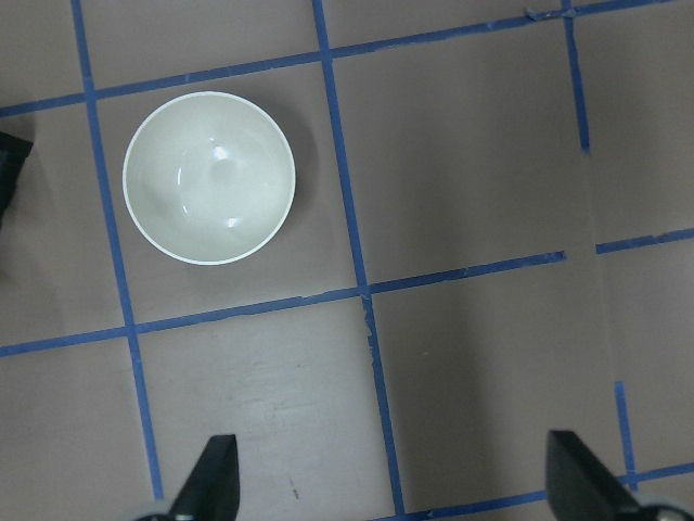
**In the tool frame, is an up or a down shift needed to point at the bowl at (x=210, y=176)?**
To aim directly at the bowl at (x=210, y=176), the end effector must shift, in its own frame, up.

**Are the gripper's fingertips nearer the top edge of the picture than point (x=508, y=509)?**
Yep.

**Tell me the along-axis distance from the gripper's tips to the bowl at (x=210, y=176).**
In the gripper's forward direction, the gap from the tips to the bowl measures 353 mm.

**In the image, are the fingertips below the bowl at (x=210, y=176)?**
Yep.

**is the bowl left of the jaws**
yep

